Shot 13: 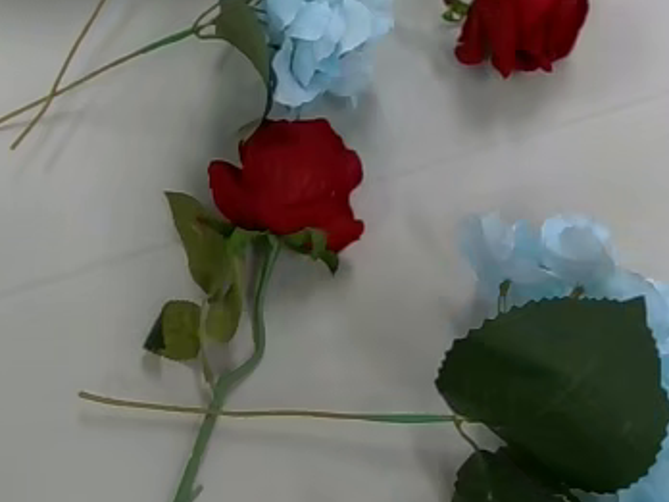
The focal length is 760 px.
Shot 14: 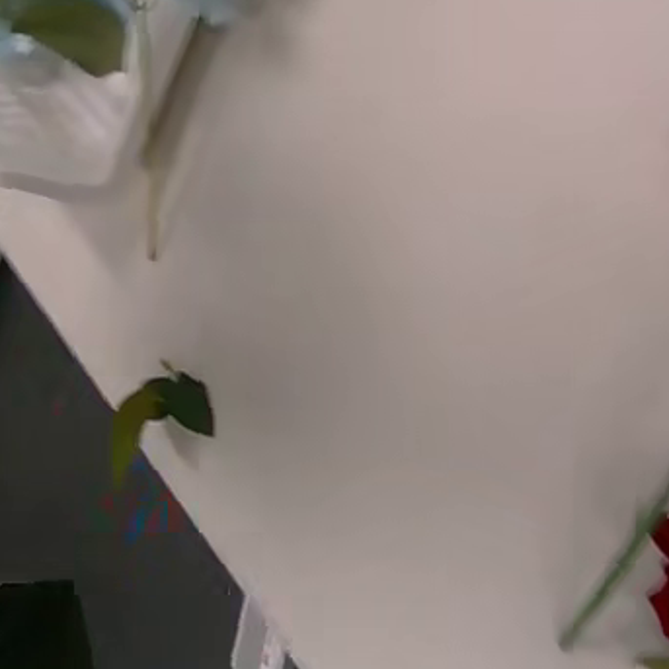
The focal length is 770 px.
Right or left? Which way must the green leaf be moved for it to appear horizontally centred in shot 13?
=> Left.
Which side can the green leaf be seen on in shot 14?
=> Left.
